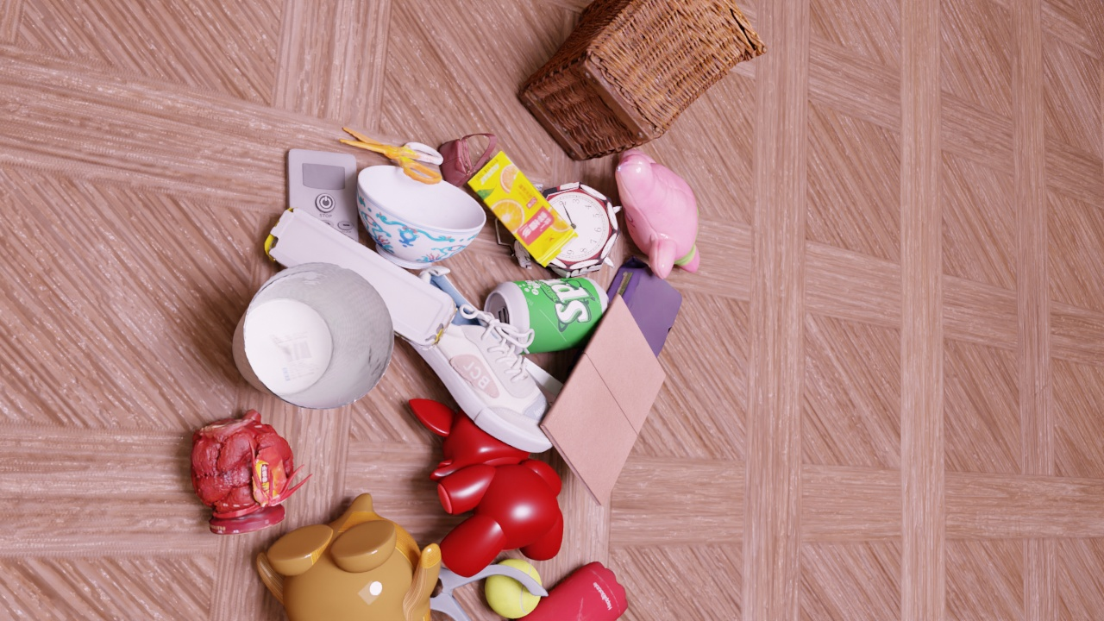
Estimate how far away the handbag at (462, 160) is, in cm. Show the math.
Opposite edges: (438, 149), (494, 149)
Actual span ≈ 6.5 cm
Apparent span = 494 − 438 = 56 px
Focal length ≈ 790 px
Distance = focal length × actual span ÷ apparent span = 790 × 6.5 ÷ 56 = 91.7 cm
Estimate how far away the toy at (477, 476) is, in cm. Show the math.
Opposite edges: (430, 399), (469, 576)
Actual span ≈ 20.2 cm
Apparent span = √((469 − 430)² + (576 − 399)²) = 181 px
Distance = focal length × actual span ÷ apparent span = 790 × 20.2 ÷ 181 = 88.2 cm
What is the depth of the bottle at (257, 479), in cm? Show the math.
Opposite edges: (224, 418), (268, 527)
Actual span ≈ 11.4 cm
Apparent span = √((268 − 224)² + (527 − 418)²) = 118 px
Distance = focal length × actual span ÷ apparent span = 790 × 11.4 ÷ 118 = 76.3 cm
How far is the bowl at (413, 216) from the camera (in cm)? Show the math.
Opposite edges: (359, 215), (486, 215)
Actual span ≈ 14.1 cm
Apparent span = 486 − 359 = 127 px
Distance = focal length × actual span ÷ apparent span = 790 × 14.1 ÷ 127 = 87.7 cm
